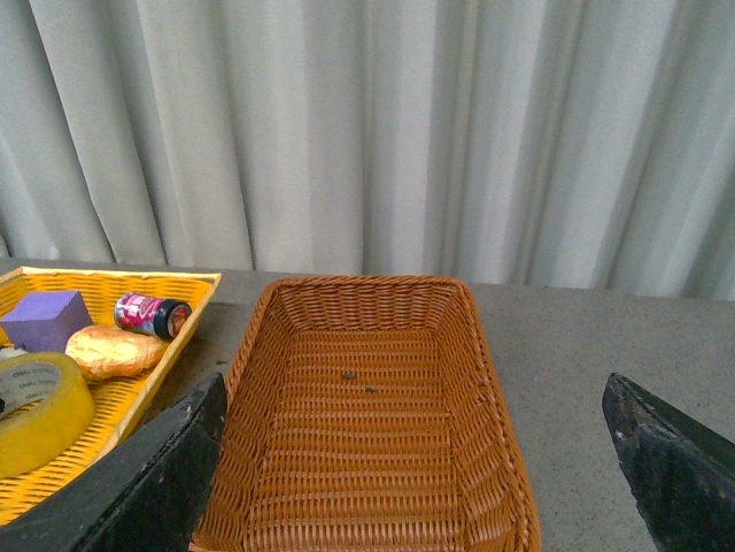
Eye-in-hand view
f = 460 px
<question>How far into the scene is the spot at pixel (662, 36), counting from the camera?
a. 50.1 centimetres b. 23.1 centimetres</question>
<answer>a.</answer>
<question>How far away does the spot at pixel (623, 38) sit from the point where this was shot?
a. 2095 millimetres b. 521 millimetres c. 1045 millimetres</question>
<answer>b.</answer>
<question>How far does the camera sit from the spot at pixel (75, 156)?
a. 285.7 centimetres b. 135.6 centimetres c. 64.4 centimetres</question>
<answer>c.</answer>
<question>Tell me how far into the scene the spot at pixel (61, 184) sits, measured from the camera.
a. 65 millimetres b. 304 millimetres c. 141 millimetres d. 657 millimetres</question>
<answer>d.</answer>
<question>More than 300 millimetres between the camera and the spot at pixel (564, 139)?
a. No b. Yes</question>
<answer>b.</answer>
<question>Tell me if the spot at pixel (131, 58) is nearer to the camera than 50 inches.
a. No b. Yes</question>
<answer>b.</answer>
